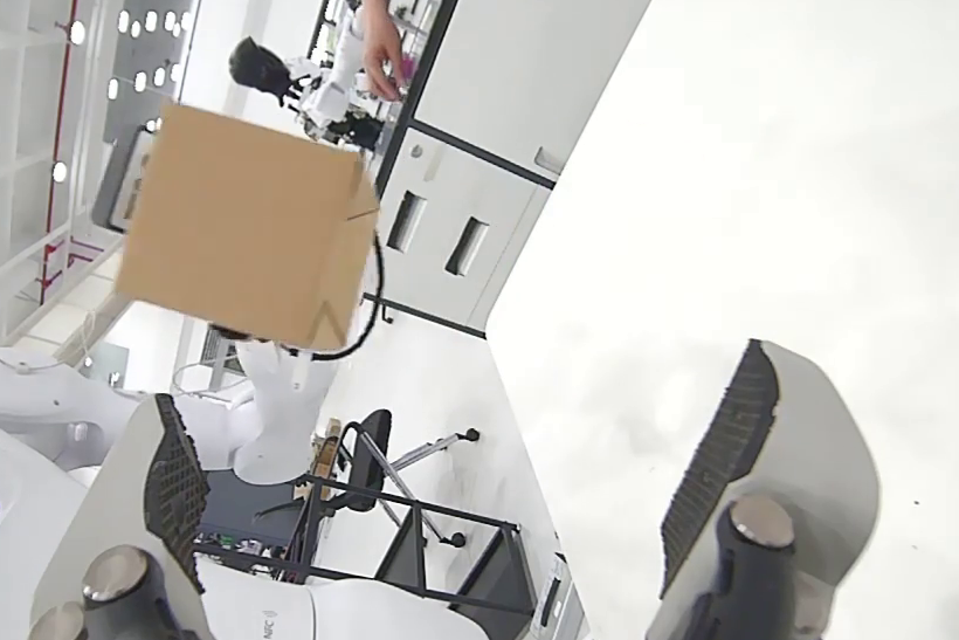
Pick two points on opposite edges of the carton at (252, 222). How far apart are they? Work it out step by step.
Real size ≈ 8.1 cm
Edges: (223, 328), (278, 131)
Apparent size = √((278 − 223)² + (328 − 131)²) = 205 px
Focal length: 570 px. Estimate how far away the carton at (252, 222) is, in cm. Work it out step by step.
Depth = focal length × real size / apparent size = 570 × 8.1 / 205 = 22.5 cm
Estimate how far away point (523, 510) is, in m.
1.929
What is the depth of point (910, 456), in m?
0.278
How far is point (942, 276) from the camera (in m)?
0.288
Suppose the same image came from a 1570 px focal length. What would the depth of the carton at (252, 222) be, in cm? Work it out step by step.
Depth = focal length × real size / apparent size = 1570 × 8.1 / 205 = 62.0 cm
